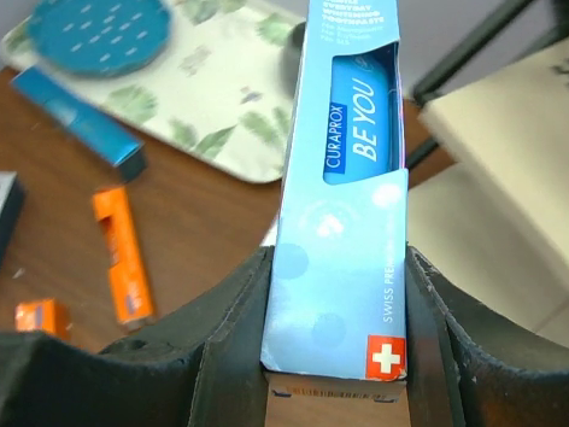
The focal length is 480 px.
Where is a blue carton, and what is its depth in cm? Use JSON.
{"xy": [335, 322], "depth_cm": 11.8}
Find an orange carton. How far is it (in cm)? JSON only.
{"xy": [46, 314], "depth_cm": 47.4}
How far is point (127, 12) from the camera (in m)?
0.713
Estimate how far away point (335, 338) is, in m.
0.116
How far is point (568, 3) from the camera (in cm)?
44.1
